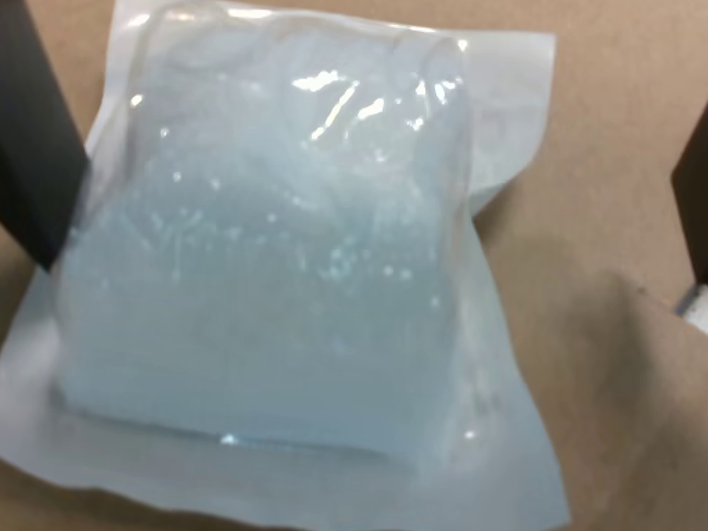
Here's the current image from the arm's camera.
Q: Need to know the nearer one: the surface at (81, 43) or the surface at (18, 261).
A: The surface at (18, 261)
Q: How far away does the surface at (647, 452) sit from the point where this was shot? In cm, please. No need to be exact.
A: 11 cm
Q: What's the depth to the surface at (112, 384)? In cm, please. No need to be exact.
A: 10 cm
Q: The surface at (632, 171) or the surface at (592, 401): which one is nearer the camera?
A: The surface at (592, 401)
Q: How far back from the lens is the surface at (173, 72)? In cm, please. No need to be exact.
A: 10 cm
